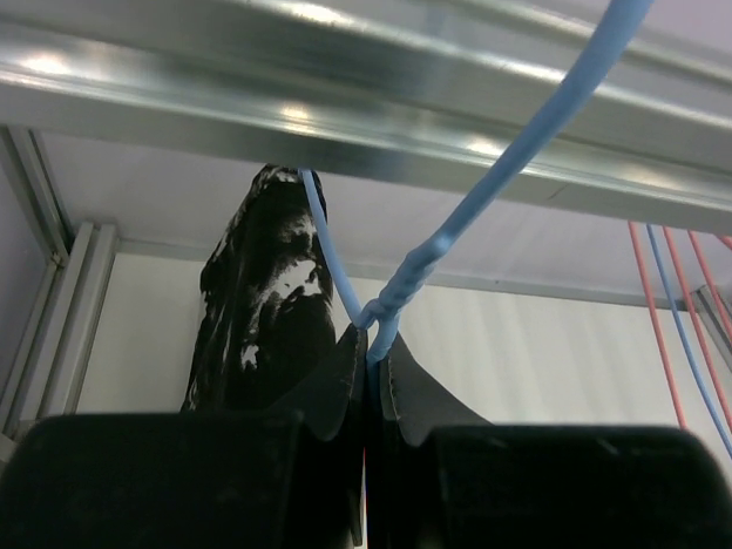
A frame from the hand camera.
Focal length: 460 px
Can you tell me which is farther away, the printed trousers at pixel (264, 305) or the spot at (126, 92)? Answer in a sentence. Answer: From the camera's viewpoint, the farther of the printed trousers at pixel (264, 305) and the spot at (126, 92) is the printed trousers at pixel (264, 305).
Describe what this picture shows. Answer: A dark gripper is at the twisted neck of a blue coated-wire hanger below a shiny metal rail, with a black and white patterned cloth hanging behind and thin red and blue lengths at the right.
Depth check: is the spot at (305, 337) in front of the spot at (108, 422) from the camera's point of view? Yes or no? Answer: No.
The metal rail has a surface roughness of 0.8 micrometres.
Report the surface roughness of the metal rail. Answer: The metal rail's surface roughness is 0.8 micrometres.
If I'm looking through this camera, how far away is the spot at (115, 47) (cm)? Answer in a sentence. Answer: The range from the camera to the spot at (115, 47) is 7.1 cm.
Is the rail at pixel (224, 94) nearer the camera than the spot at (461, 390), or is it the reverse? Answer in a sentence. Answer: Comparing how far the rail at pixel (224, 94) and the spot at (461, 390) are from the camera, the nearer is the rail at pixel (224, 94).
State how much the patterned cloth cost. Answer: Can't tell from the photo.
